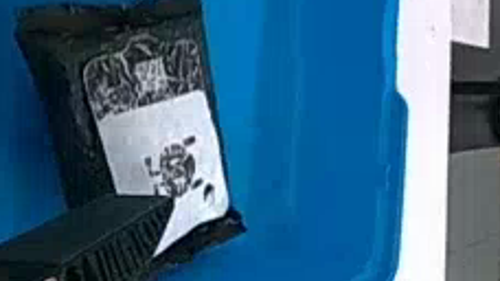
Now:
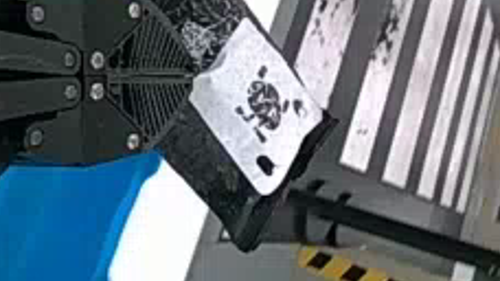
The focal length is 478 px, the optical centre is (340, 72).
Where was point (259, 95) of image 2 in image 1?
moved
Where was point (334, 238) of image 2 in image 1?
out of view
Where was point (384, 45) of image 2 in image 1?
out of view
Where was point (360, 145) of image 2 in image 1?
out of view
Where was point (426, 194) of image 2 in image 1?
out of view
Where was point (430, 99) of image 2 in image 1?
out of view
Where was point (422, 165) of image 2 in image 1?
out of view
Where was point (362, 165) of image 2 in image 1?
out of view
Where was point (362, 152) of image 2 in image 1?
out of view
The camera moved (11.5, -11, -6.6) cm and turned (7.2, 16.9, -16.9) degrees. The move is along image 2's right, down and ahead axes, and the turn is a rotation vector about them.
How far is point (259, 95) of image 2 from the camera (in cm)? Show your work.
Match in image 1: it moved, so can't triangulate
Estimated depth ≈ 29.9 cm
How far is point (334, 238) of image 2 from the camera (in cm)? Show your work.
Match in image 1: out of view, so can't triangulate
Estimated depth ≈ 268.9 cm
